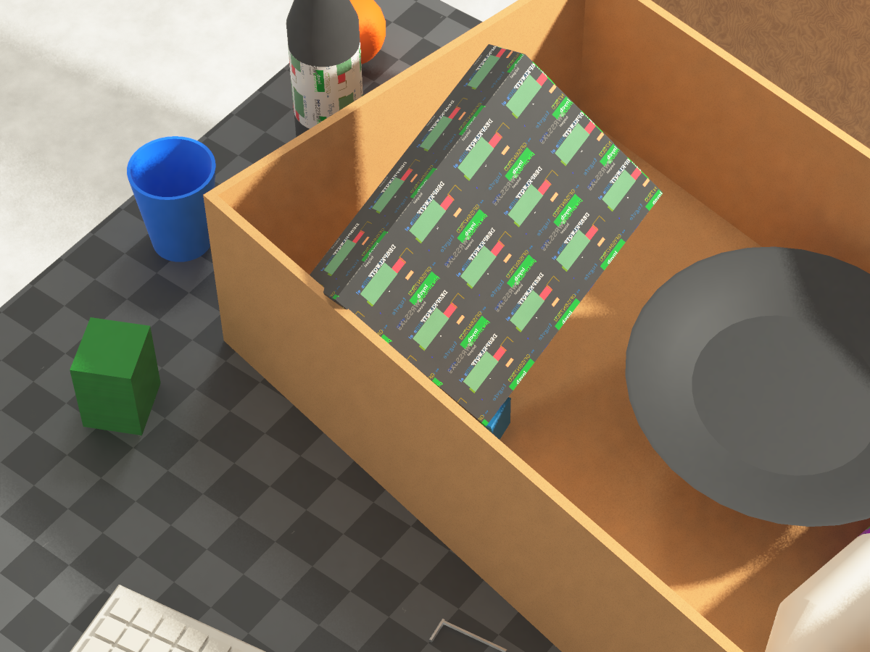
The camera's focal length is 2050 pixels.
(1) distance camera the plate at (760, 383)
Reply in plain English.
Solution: Depth: 1.52 meters.
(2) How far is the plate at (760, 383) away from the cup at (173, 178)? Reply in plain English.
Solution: I get 0.52 meters.
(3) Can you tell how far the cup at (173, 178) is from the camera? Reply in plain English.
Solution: 1.71 meters from the camera.
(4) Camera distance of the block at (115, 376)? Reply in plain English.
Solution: Estimated at 1.54 meters.
